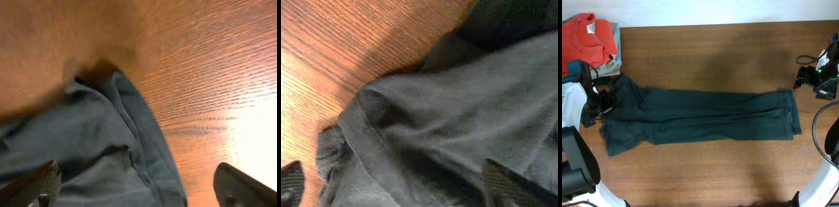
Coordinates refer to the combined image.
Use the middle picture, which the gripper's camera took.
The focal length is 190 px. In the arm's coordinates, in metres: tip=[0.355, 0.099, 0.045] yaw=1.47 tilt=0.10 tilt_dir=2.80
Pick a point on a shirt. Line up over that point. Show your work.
Shirt: pixel (457, 115)
Spot straight below the gripper: (391, 125)
Gap right in the picture ≈ 0.051 m
Gap up in the picture ≈ 0.006 m
Picture right, in the arm's axes = (cos(yaw), sin(yaw)) = (cos(1.47), sin(1.47)) = (0.101, 0.995)
Picture up, in the arm's axes = (-sin(yaw), cos(yaw)) = (-0.995, 0.101)
Move = gap right * picture right + gap up * picture up = 0.051 * (0.101, 0.995) + 0.006 * (-0.995, 0.101) = (-0.001, 0.051) m
New position = tip + move = (0.355, 0.099) + (-0.001, 0.051) = (0.354, 0.150) m
Length of the move = sqrt((-0.001)^2 + 0.051^2) = 0.051 m
Lined up before the move (within 0.02 m)? 0.051 >= 0.02, so no
